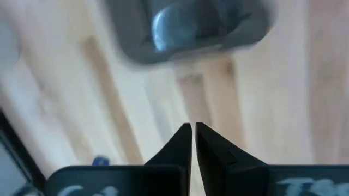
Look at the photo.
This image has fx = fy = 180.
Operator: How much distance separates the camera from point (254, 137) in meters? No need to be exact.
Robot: 0.25 meters
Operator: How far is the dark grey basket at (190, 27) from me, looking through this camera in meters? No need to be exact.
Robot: 0.22 meters
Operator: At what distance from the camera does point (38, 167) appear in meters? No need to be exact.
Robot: 0.34 meters
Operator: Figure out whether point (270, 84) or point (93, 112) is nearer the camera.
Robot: Point (270, 84)
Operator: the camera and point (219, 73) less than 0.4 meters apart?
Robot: Yes
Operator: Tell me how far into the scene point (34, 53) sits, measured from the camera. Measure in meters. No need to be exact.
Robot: 0.26 meters
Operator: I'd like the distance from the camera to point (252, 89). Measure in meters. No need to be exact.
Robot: 0.23 meters
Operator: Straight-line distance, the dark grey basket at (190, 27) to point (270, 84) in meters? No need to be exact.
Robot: 0.12 meters
